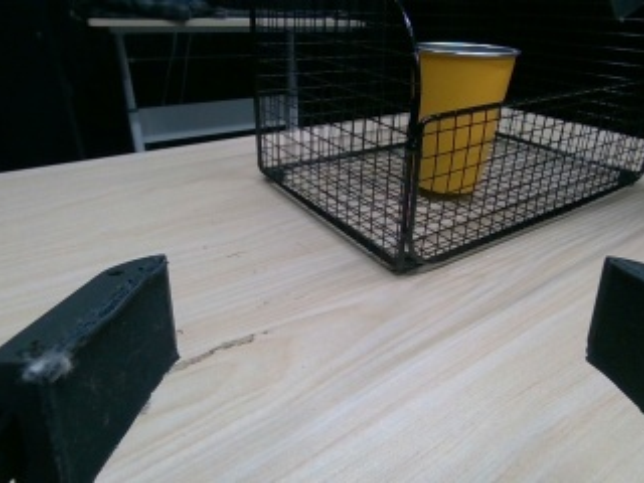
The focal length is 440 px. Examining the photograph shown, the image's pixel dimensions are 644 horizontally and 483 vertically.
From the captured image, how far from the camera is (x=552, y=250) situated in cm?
30.9

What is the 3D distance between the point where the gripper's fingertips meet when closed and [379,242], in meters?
0.203

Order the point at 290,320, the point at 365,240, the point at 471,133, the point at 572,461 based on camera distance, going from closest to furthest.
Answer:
the point at 572,461 < the point at 290,320 < the point at 365,240 < the point at 471,133

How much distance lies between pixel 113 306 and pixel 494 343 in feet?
0.658

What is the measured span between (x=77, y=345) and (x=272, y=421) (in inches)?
5.37

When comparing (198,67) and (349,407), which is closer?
(349,407)

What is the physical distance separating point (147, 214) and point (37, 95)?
1.779 meters

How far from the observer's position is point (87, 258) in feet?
0.980

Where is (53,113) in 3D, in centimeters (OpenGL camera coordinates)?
(-107.2, 51.1, -178.8)

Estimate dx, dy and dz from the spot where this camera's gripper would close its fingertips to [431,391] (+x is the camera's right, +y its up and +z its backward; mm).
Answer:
(35, -61, -84)

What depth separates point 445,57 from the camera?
0.338 metres

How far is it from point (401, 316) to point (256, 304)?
0.083 m

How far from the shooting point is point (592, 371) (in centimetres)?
20.5

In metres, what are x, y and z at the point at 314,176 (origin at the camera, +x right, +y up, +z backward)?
(-0.006, 0.064, -0.431)

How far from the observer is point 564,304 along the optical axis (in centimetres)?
25.2

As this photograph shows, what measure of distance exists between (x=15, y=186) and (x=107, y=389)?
41.3 centimetres

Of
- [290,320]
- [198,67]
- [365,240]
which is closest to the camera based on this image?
[290,320]

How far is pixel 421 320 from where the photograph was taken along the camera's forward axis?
0.241m

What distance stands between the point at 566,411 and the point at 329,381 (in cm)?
10.6

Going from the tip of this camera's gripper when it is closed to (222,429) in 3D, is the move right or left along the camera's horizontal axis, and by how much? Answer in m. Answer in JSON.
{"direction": "left", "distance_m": 0.056}

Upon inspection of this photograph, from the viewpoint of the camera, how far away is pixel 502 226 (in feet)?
1.108

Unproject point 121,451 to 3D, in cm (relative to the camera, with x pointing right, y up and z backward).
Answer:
(-7.8, -8.2, -17.3)

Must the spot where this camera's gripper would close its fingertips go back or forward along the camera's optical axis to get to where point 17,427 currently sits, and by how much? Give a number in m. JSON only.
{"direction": "back", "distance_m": 0.055}

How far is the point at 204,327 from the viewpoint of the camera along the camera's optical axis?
238 millimetres

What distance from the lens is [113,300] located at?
74 mm

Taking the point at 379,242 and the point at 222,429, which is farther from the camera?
the point at 379,242

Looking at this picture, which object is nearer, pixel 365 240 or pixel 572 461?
pixel 572 461
